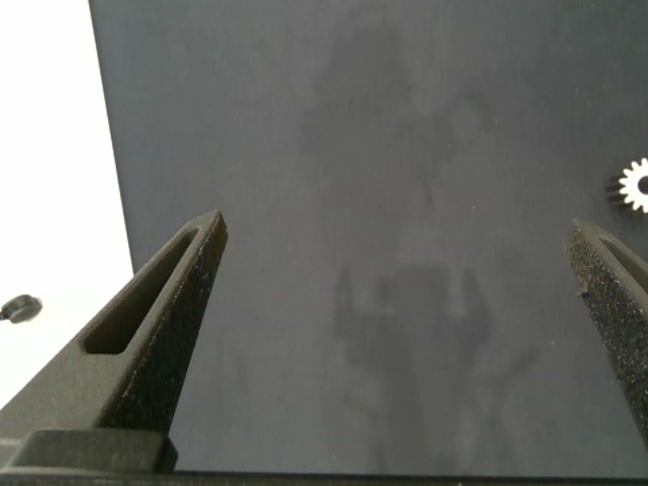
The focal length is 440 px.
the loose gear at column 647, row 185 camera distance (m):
0.331
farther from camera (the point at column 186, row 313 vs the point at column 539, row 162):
point at column 539, row 162
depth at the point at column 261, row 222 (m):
0.413
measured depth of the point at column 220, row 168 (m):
0.421
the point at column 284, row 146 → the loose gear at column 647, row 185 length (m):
0.310
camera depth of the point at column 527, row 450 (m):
0.362
